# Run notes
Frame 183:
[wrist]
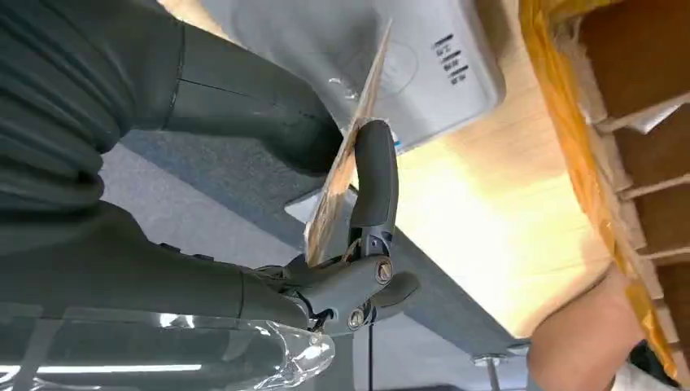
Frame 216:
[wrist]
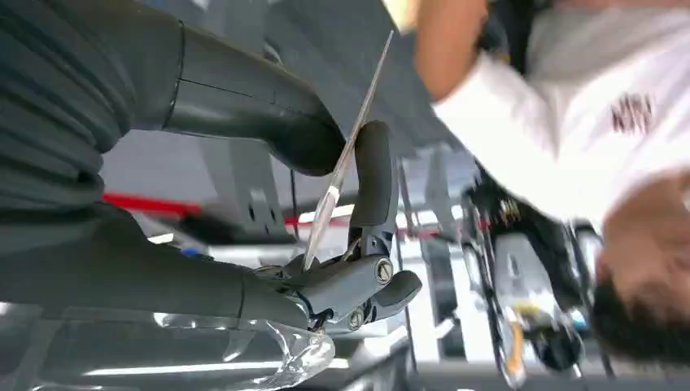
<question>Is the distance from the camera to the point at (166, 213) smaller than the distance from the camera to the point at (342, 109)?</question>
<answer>Yes.</answer>
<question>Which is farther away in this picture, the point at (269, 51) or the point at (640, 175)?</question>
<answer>point at (269, 51)</answer>
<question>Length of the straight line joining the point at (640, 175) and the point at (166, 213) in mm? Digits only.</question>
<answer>1196</answer>
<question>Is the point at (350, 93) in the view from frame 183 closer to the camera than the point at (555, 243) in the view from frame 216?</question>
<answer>Yes.</answer>
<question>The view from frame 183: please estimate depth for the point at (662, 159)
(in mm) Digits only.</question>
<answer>109</answer>
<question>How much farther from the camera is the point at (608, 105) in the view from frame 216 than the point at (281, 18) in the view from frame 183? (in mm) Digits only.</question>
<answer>483</answer>
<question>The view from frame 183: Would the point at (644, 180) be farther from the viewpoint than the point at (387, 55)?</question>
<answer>No.</answer>
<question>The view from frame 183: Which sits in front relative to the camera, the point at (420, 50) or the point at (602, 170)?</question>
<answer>point at (602, 170)</answer>
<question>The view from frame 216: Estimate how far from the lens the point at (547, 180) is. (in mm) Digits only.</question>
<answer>681</answer>
